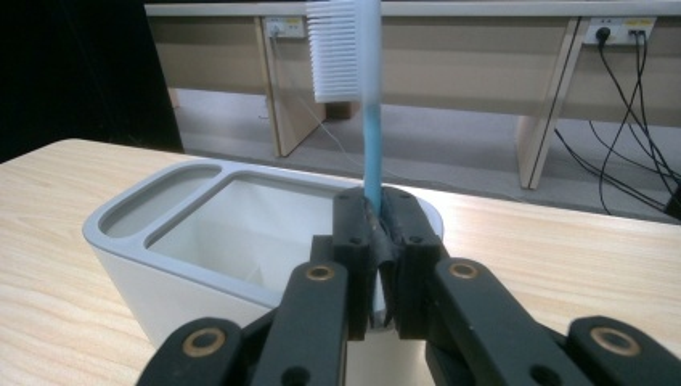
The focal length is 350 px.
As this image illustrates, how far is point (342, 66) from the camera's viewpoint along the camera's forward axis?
9.6 centimetres

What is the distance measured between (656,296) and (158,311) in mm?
314

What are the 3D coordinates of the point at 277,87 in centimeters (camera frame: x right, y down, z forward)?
(-28.9, -48.1, 159.6)

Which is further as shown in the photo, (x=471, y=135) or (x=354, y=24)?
(x=471, y=135)

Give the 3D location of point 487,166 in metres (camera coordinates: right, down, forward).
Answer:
(0.677, -0.121, 1.602)

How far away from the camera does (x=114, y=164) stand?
44.7 centimetres

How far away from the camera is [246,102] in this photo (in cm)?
257.1

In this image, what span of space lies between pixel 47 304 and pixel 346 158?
5.051 feet

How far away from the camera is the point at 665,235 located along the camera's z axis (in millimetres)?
295

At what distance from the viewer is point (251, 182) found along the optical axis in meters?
0.191

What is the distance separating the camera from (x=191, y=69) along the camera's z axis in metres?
1.686

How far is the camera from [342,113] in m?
2.145

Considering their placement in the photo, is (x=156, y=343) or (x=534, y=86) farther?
(x=534, y=86)

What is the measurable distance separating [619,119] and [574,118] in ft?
0.419

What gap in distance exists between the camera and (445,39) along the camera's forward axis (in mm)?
1226

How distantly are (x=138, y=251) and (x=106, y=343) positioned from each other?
14.4 cm

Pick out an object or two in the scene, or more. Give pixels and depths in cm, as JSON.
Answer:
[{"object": "holder", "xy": [243, 234], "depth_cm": 20.8}, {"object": "toothbrush", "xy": [370, 153], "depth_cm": 10.0}]

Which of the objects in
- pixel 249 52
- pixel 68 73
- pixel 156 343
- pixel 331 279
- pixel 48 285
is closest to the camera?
pixel 331 279
